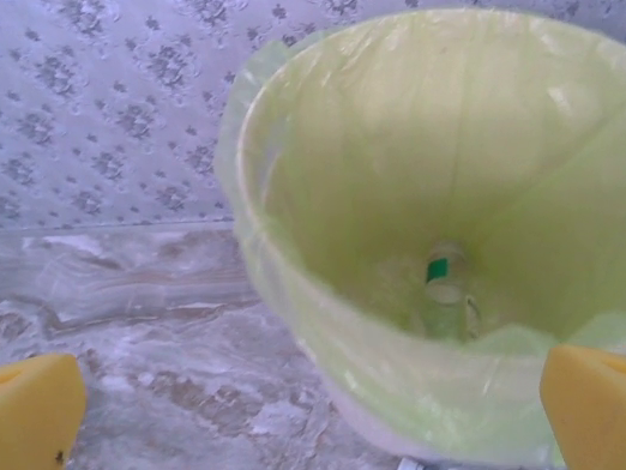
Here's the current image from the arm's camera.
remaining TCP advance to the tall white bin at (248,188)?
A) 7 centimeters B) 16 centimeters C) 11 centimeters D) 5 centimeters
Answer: B
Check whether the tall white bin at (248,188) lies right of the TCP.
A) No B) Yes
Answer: A
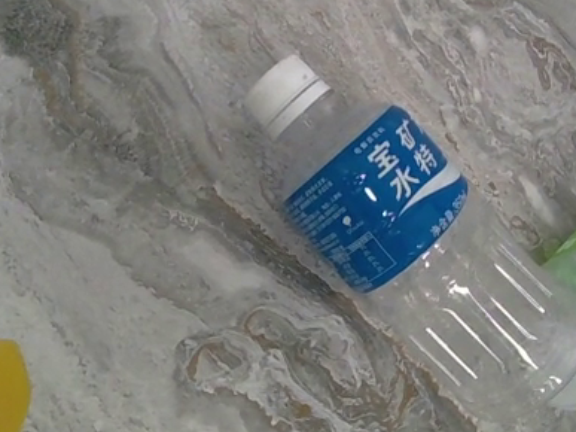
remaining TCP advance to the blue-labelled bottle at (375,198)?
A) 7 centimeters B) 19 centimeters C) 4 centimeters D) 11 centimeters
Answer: D
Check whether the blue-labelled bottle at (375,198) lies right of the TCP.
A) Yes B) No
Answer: A
